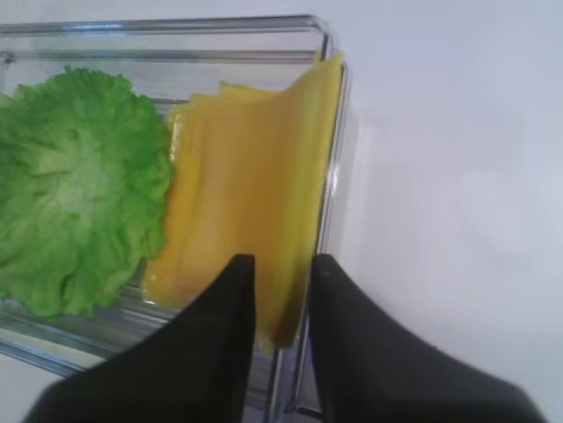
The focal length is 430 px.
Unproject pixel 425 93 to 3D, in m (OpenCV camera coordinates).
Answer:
(0.063, -0.047, 0.193)

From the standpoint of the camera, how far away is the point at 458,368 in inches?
2.50

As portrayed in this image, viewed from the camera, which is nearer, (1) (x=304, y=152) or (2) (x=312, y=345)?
(2) (x=312, y=345)

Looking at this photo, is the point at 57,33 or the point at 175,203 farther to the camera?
the point at 57,33

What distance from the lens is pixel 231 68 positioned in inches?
7.61

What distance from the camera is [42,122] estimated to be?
0.22 metres

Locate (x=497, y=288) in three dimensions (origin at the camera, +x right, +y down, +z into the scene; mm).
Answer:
(85, 36, 172)

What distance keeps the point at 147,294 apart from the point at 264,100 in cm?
9.7

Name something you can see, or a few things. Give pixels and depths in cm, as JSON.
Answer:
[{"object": "cheese slice", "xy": [255, 193], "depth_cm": 16.5}, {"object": "lettuce", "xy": [79, 184], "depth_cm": 21.4}]

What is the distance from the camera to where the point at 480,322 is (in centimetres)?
17.2

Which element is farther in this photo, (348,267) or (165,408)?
(348,267)

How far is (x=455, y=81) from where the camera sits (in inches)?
7.44

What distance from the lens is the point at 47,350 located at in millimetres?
245

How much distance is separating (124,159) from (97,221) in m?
0.03

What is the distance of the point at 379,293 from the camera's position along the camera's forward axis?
187mm

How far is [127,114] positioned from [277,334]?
0.435ft

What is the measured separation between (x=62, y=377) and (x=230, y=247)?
5.79 inches

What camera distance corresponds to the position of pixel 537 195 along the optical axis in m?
0.17
